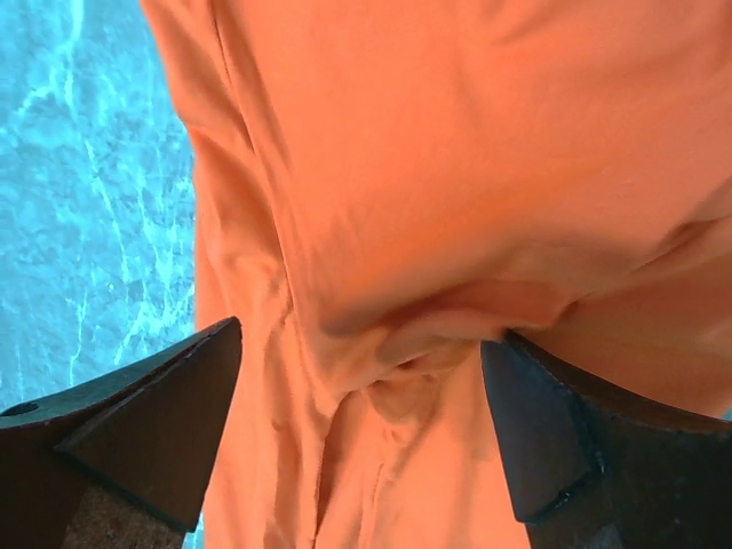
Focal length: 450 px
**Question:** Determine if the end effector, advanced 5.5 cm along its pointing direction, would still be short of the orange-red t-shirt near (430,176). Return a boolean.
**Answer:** false

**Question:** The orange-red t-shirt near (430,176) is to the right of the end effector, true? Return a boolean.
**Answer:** true

